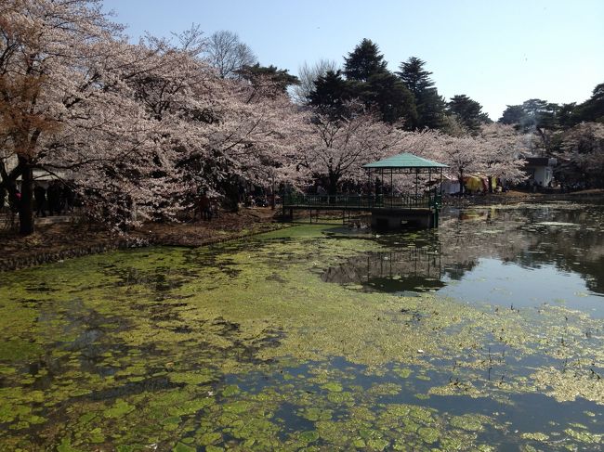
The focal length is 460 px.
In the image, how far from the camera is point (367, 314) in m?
8.28

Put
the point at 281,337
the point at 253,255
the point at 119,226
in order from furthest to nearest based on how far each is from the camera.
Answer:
the point at 119,226 → the point at 253,255 → the point at 281,337

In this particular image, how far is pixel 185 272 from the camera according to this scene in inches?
466

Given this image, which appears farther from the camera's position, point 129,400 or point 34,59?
point 34,59

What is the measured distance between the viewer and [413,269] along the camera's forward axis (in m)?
12.5

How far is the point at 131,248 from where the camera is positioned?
50.6 feet

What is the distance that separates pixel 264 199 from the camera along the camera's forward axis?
2989 cm

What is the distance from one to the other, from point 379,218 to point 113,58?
13461 mm

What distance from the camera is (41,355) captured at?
6.43 meters

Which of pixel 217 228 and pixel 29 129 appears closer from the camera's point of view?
pixel 29 129

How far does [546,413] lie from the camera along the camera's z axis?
490cm

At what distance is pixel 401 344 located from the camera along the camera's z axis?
678 cm

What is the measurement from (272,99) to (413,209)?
1489 centimetres

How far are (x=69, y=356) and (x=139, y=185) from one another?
956 cm

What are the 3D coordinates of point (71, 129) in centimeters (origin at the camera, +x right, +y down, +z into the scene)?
(-651, -272, 1295)

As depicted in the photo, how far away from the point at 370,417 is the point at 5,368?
15.5ft

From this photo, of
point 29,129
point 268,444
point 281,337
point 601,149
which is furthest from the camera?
point 601,149

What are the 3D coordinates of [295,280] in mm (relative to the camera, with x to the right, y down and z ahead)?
(-165, 1294, 10844)

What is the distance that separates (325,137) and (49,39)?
1888 cm

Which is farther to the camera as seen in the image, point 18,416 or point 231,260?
point 231,260

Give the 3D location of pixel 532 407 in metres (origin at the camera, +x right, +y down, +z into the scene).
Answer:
(2.52, 1.99, 5.02)

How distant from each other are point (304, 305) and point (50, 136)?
9.24m

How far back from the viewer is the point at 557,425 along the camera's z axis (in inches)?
183
